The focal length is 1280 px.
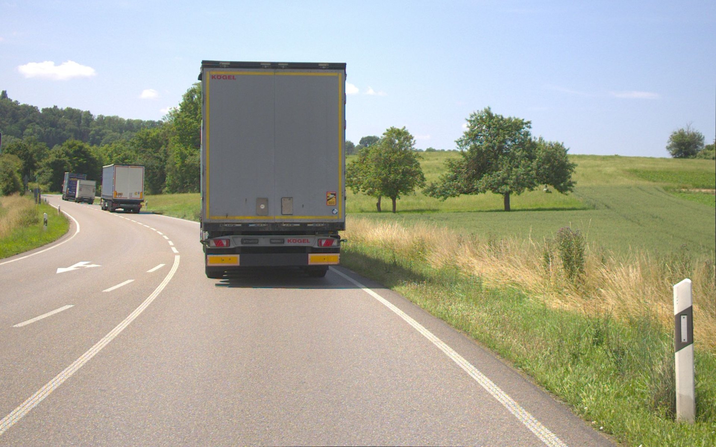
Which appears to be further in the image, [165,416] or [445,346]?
[445,346]

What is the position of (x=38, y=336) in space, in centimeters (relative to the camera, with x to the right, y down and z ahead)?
(-357, 131, 1439)

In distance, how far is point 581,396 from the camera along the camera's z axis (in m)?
9.77

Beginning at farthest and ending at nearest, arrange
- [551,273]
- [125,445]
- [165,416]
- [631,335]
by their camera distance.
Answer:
[551,273]
[631,335]
[165,416]
[125,445]

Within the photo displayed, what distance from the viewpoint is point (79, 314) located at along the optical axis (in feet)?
56.6

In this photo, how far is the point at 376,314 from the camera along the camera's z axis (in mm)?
17260

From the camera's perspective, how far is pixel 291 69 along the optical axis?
22.0 metres

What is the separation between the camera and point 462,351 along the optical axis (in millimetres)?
13061

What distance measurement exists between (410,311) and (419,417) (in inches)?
346

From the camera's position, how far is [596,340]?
41.6ft

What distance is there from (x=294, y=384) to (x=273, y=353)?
220cm

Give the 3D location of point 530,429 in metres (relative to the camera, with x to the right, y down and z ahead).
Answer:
(1.17, 1.40, 8.54)

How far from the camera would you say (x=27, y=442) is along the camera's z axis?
26.4ft

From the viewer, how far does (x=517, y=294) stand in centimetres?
1922

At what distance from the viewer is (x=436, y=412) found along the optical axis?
9.29 m

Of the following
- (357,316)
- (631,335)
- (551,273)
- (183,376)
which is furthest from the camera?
(551,273)

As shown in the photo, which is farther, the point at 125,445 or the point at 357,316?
the point at 357,316

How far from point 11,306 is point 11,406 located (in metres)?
9.19

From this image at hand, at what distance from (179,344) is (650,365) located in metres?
5.23

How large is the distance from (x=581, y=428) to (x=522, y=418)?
526 millimetres

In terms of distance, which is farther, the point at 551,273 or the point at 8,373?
the point at 551,273

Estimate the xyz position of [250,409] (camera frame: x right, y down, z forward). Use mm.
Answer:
(-777, 1397, 9421)

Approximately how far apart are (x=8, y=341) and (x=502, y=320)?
5.89 m
